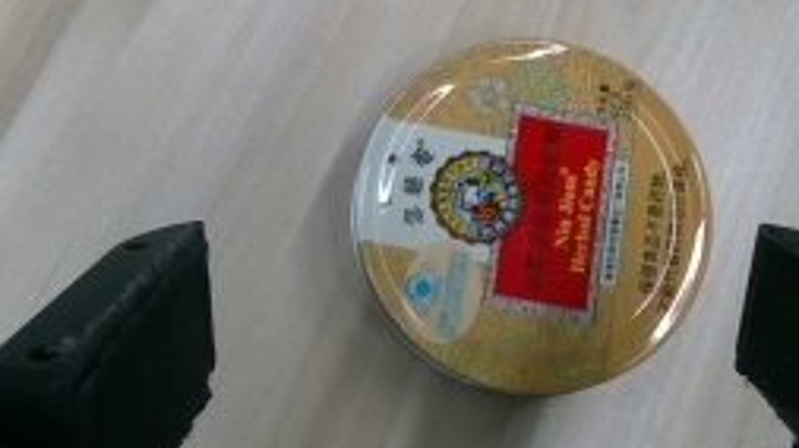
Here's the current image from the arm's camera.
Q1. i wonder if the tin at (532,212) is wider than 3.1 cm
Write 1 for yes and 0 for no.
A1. 1

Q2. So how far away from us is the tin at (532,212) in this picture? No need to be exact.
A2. Maybe 13 cm.

